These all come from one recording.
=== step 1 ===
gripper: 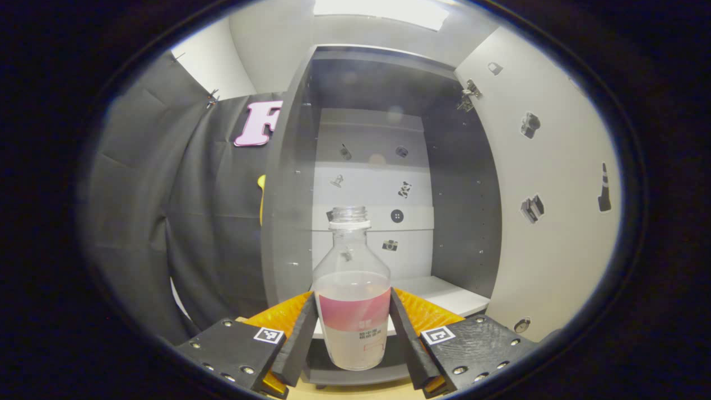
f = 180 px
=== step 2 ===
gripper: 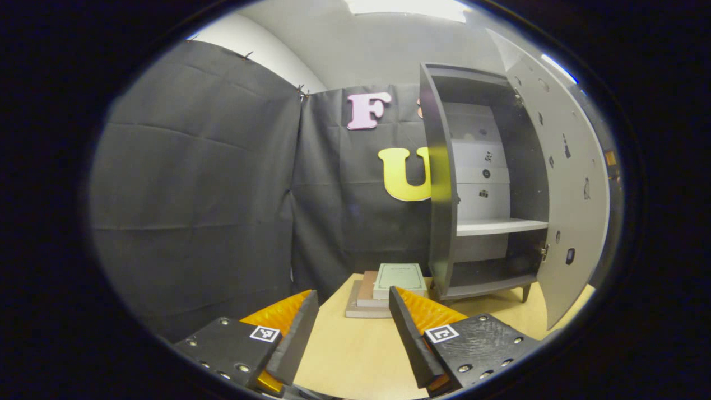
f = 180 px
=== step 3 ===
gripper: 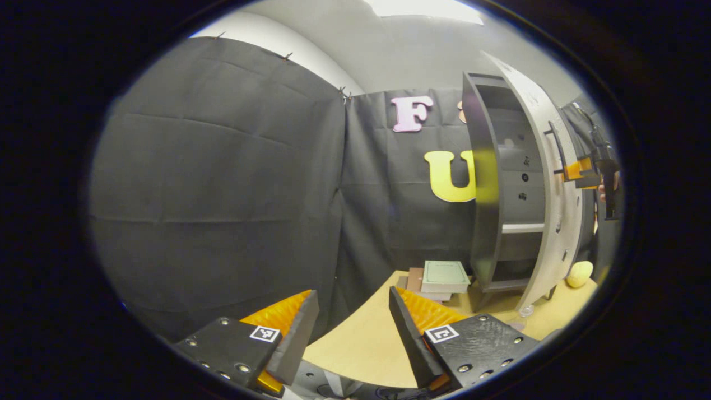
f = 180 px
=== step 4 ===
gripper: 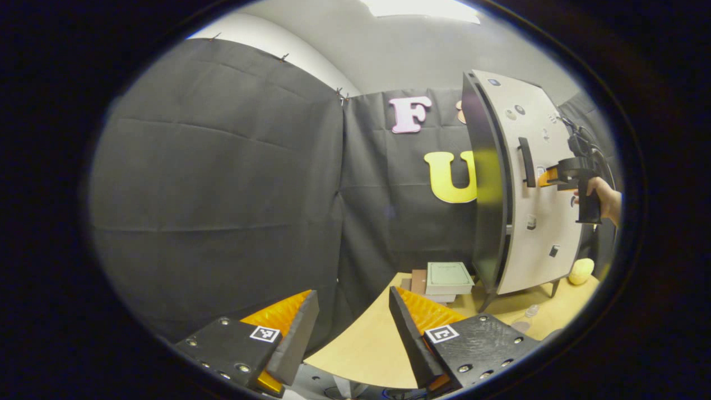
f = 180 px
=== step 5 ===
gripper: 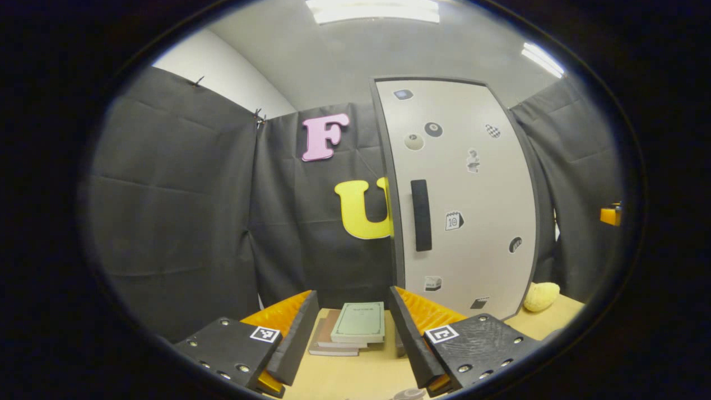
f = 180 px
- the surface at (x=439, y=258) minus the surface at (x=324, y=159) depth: -64.1 cm
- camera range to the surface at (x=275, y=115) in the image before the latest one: 69.5 cm
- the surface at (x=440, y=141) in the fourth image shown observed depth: 95.2 cm
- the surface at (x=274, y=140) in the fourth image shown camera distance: 69.9 cm
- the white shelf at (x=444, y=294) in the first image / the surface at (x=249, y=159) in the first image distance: 92.3 cm
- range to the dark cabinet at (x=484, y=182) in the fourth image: 57.0 cm
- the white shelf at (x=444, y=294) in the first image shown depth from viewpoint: 32.1 cm
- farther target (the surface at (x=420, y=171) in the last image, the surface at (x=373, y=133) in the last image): the surface at (x=373, y=133) in the last image
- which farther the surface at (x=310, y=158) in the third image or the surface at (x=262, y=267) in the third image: the surface at (x=310, y=158) in the third image
